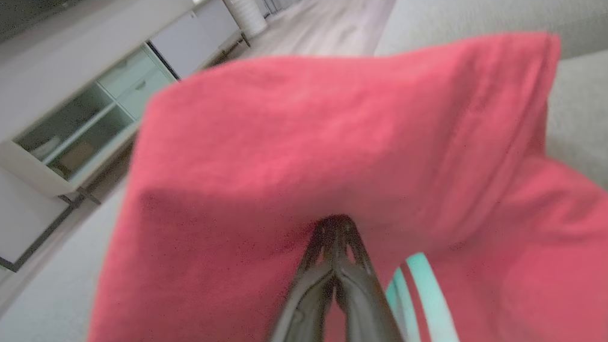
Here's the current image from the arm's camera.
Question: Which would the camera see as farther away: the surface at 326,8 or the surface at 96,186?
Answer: The surface at 326,8.

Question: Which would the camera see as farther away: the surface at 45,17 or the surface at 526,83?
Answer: The surface at 45,17.

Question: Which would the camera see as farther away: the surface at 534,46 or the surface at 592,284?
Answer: The surface at 534,46.

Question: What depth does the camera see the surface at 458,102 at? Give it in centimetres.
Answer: Maybe 9.7 centimetres.

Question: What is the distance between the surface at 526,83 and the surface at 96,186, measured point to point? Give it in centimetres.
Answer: That's roughly 239.9 centimetres.

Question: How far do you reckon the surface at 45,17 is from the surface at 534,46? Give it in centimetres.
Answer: Somewhere around 250.2 centimetres.

